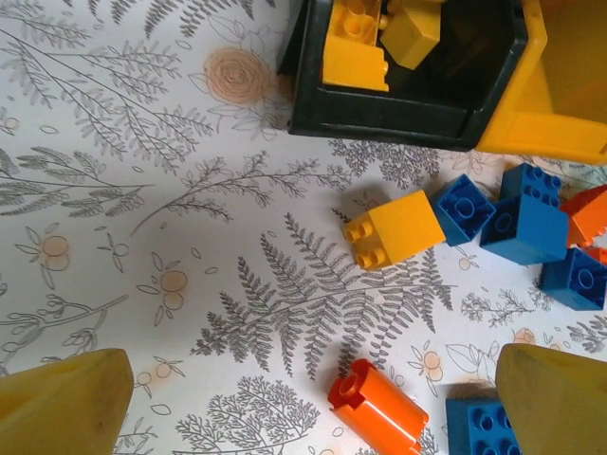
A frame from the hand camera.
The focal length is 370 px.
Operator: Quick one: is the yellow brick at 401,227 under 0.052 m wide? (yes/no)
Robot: yes
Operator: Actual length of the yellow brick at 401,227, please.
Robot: 0.048 m
